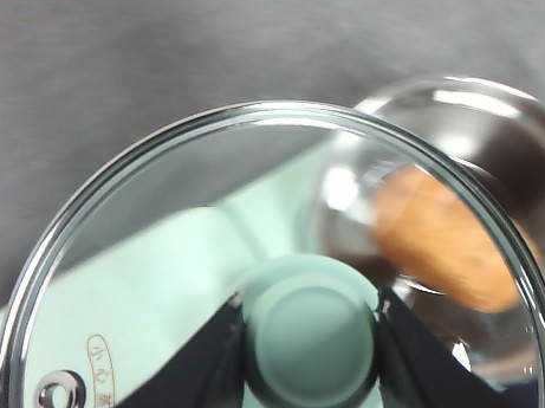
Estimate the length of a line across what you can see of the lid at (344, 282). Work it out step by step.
True size: about 15.1 cm
Edge pixels: (18, 282), (542, 282)
Size in pixels = 542 - 18 = 524 px
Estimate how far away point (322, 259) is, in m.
0.12
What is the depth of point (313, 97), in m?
0.43
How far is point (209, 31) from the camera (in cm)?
44.2
